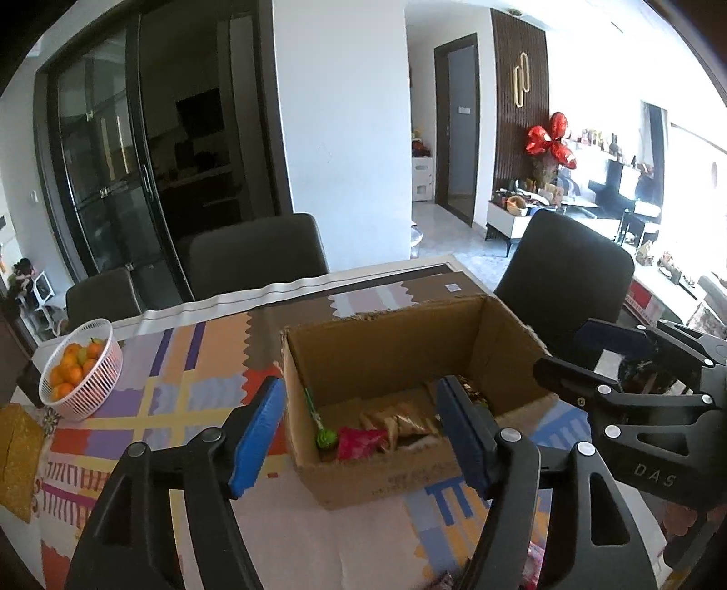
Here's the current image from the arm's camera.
Query: I want to know how far the brown packet at (405, 425) is from the camera.
Result: 29.1 cm
Query: Does the camera see the surface at (420, 165) from a shorter distance than the open cardboard box at (409, 345)? Answer yes or no.
Result: no
Query: Can you see whether the surface at (593, 302) or the red packet at (357, 443) is farther from the camera?
Result: the surface at (593, 302)
Query: In terms of distance to the camera, which is greater: the surface at (174, 324) or the green lollipop at (325, 438)?
Result: the surface at (174, 324)
Query: How far back is the surface at (513, 177) relative to the surface at (174, 351), as seen by the camera?
Result: 161.9 cm
Query: Estimate how far from the lens the surface at (453, 422) is.
Result: 9.3 cm
